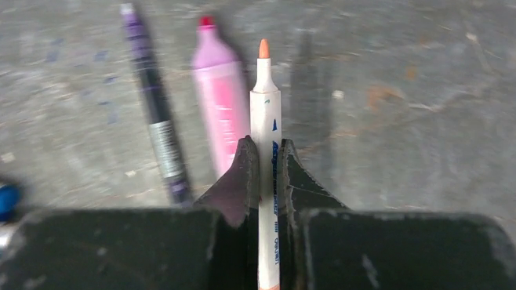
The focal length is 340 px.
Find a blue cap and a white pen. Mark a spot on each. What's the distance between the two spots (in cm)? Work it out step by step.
Blue cap: pixel (6, 194), depth ≈ 18.7 cm
White pen: pixel (265, 94), depth ≈ 13.2 cm
Difference across the image ≈ 15.6 cm
Depth difference = 18.7 − 13.2 = 5.5 cm
Straight-line distance = √(difference across the image² + depth difference²) = √(15.6² + 5.5²) = 16.5 cm
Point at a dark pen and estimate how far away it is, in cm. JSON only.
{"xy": [161, 129], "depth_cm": 18.1}
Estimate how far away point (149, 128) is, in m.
0.185
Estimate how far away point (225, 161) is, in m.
0.174
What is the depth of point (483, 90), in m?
0.174
